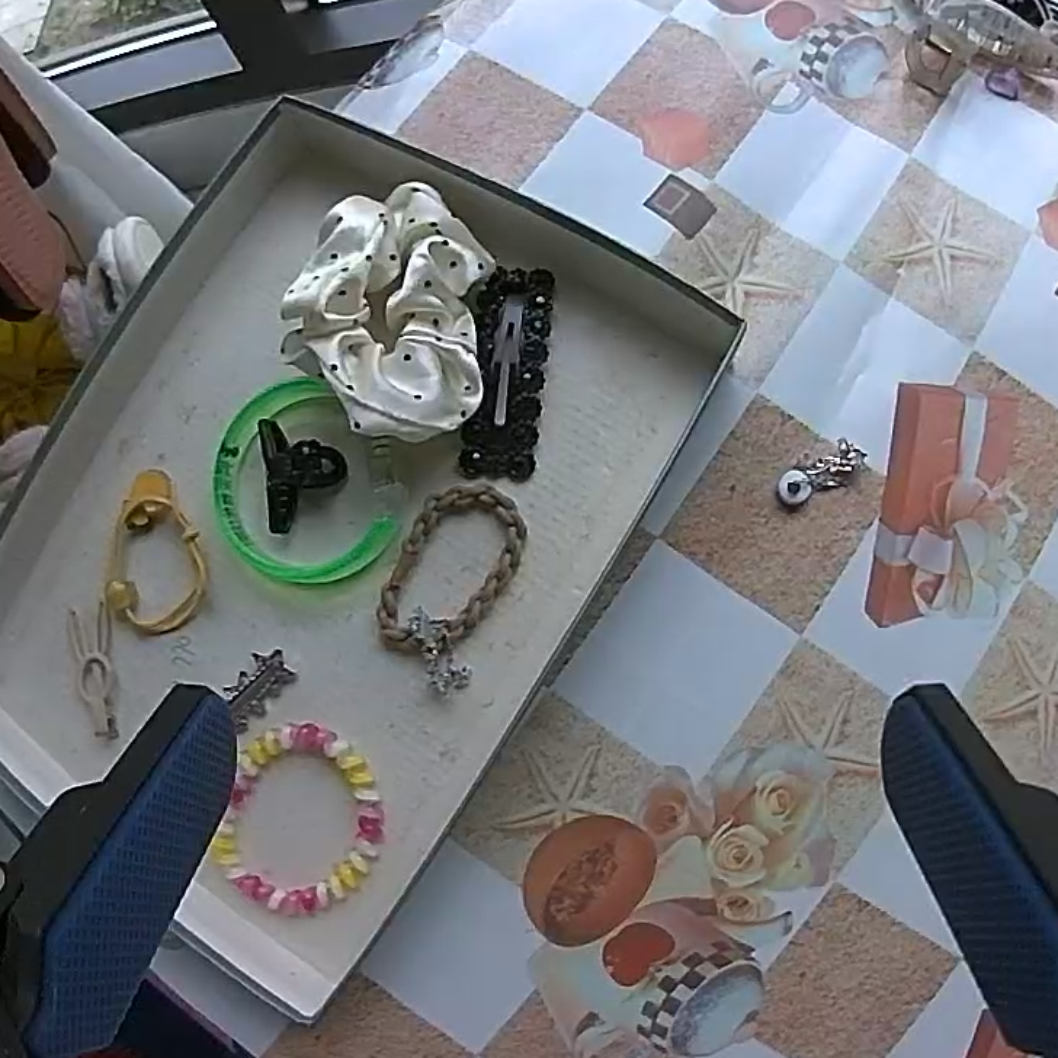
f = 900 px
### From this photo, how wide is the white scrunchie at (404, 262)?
I'd say 6.9 centimeters.

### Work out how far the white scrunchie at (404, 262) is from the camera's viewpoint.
Depth: 31.8 centimeters.

